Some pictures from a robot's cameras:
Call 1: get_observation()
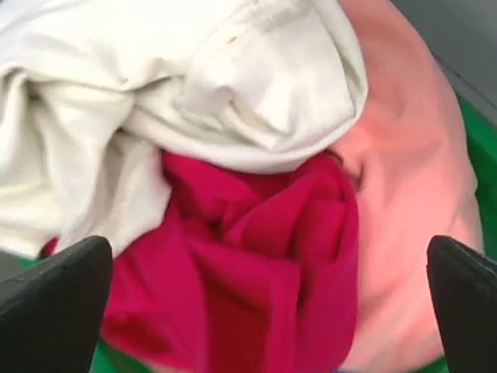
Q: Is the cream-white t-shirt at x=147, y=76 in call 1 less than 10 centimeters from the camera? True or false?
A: false
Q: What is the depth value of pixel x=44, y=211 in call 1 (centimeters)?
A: about 27.6 centimeters
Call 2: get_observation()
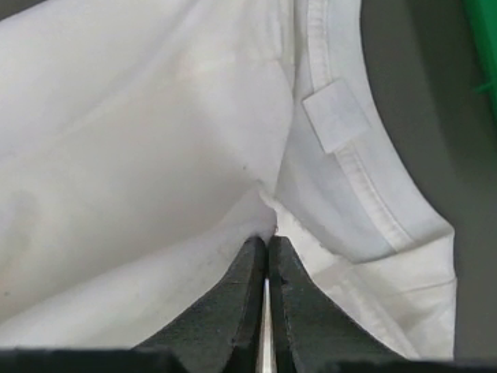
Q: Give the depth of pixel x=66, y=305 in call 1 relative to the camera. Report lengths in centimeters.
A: about 12.1 centimeters
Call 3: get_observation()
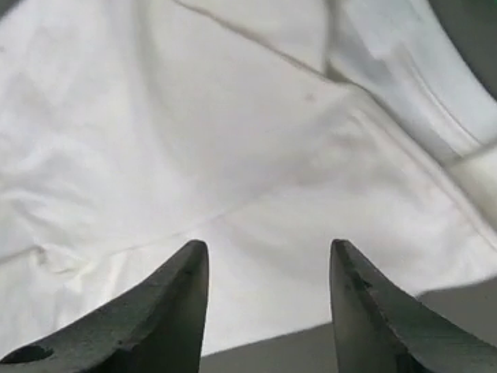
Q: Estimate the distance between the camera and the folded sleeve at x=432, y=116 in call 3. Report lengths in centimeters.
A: about 24.6 centimeters
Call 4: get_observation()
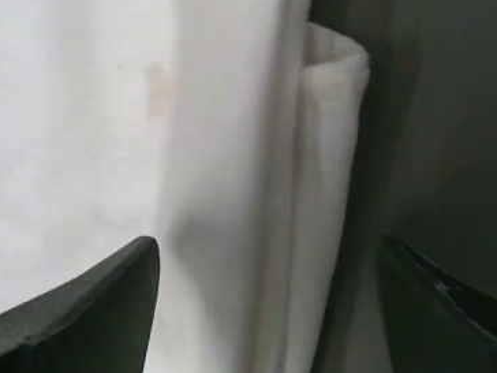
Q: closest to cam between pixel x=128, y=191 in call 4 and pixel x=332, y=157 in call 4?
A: pixel x=332, y=157 in call 4
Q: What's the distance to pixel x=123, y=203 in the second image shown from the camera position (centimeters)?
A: about 28.9 centimeters
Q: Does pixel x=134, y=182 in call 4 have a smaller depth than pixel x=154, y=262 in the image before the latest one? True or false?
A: true
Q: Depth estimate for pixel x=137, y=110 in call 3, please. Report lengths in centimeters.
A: about 31.0 centimeters
